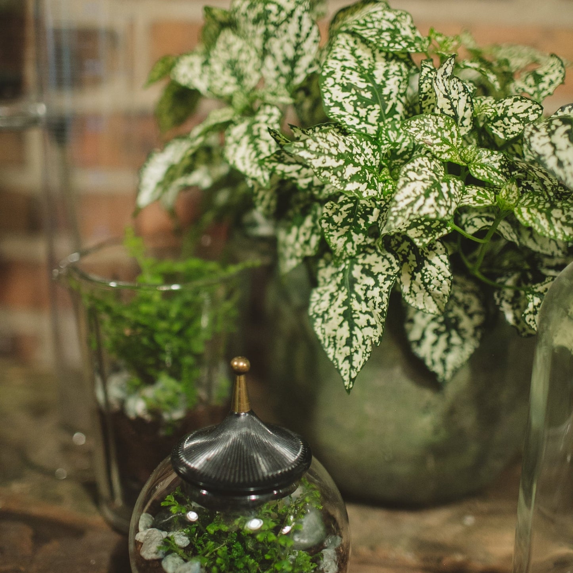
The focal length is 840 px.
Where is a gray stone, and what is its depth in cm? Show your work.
Position in the image: (310, 530)
Edges: (300, 549), (320, 512)
Apparent size = sqrt((320 - 300)^2 + (549 - 512)^2) = 42 px
Physical size: about 2.2 cm
Depth = focal length * physical size / apparent size = 840 * 2.2 / 42 = 44.0 cm
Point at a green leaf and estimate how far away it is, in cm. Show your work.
Position in the image: (351, 308)
Edges: (346, 387), (365, 252)
Apparent size = sqrt((365 - 346)^2 + (387 - 252)^2) = 136 px
Physical size: about 7.8 cm
Depth = focal length * physical size / apparent size = 840 * 7.8 / 136 = 48.2 cm
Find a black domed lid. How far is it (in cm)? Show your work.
Position in the image: (241, 450)
Edges: (171, 454), (310, 448)
Apparent size = sqrt((310 - 171)^2 + (454 - 448)^2) = 139 px
Physical size: about 7.2 cm
Depth = focal length * physical size / apparent size = 840 * 7.2 / 139 = 43.5 cm
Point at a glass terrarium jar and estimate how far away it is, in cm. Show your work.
Position in the image: (149, 359)
Edges: (127, 530), (161, 255)
Apparent size = sqrt((161 - 127)^2 + (530 - 255)^2) = 277 px
Physical size: about 18.3 cm
Depth = focal length * physical size / apparent size = 840 * 18.3 / 277 = 55.5 cm
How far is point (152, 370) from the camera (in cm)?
54.7
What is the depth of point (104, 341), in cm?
55.9
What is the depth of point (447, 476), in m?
0.558
